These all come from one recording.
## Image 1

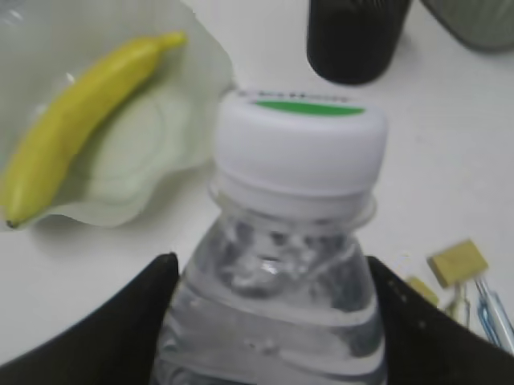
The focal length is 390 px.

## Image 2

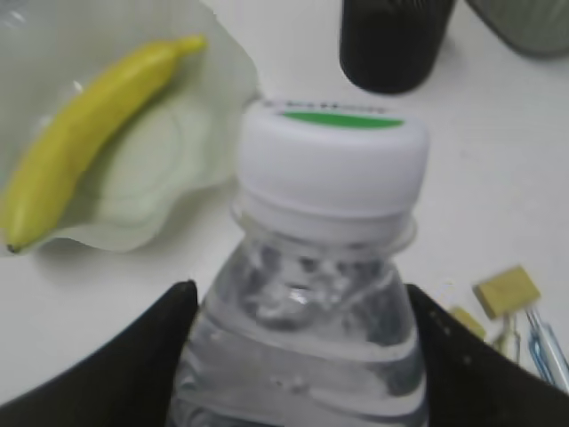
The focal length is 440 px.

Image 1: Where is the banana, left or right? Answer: left
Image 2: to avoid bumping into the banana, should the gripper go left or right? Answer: right
